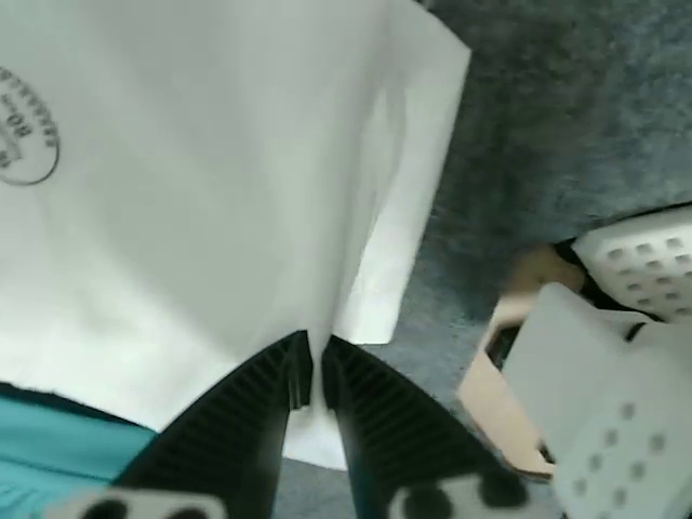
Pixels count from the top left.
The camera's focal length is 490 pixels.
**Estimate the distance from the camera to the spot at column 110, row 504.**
About 72mm

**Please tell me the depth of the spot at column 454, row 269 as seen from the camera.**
About 185mm

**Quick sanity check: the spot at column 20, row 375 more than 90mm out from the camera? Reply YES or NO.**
YES

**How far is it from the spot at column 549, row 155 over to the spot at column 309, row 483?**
About 175mm

